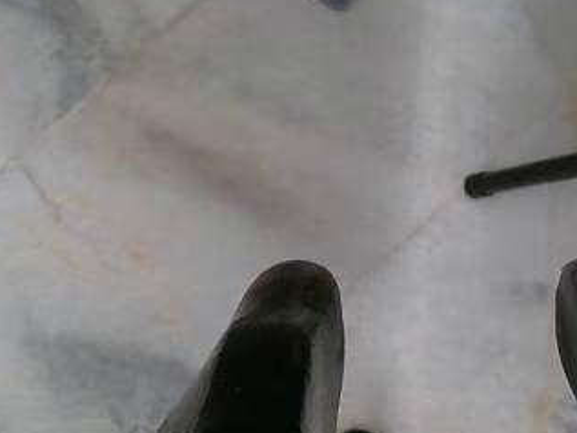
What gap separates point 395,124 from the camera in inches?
27.91

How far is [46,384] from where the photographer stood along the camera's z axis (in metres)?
0.693

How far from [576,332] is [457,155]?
0.620 meters

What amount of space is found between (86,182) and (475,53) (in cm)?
39.9

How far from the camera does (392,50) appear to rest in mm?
725

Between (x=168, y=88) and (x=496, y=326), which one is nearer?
(x=496, y=326)

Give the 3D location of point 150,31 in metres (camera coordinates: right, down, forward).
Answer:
(-0.135, -0.183, 0.755)

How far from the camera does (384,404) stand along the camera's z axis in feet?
2.156

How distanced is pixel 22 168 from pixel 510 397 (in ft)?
1.670

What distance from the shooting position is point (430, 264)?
678 mm

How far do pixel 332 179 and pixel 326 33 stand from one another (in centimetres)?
15.0

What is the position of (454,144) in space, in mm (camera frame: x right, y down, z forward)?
(161, -69, 699)

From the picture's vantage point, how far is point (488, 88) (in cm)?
70.7

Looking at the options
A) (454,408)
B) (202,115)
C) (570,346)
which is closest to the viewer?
(570,346)

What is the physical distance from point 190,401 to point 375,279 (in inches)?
24.33

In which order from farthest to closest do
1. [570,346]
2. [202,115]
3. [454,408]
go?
[202,115]
[454,408]
[570,346]

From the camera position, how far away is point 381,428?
2.145 feet

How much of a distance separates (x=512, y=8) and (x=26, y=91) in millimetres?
488

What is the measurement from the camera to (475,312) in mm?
664

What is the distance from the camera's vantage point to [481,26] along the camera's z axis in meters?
0.722

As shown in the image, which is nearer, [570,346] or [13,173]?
[570,346]

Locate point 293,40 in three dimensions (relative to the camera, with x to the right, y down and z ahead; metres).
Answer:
(0.007, -0.173, 0.737)

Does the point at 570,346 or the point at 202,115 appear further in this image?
the point at 202,115
